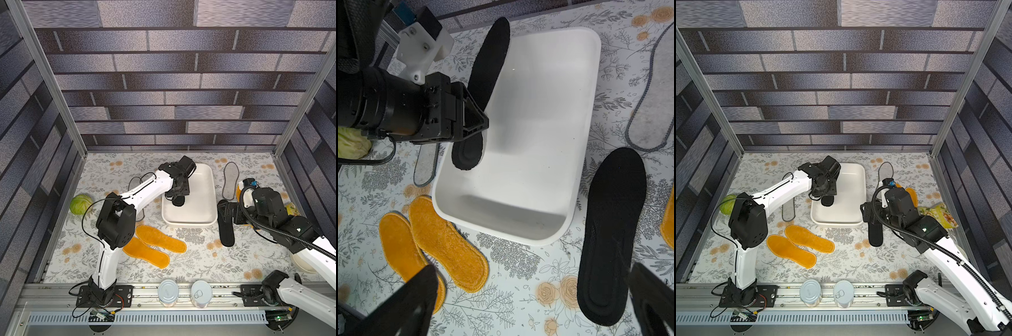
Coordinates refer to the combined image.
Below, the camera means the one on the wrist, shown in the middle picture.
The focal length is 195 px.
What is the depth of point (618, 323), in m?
0.255
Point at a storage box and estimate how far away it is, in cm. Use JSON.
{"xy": [536, 145], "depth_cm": 37.2}
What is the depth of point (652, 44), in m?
0.366
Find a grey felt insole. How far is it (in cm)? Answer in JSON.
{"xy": [671, 78], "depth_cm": 32.8}
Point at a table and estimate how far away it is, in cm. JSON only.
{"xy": [521, 277], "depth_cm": 31.2}
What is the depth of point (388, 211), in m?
0.455
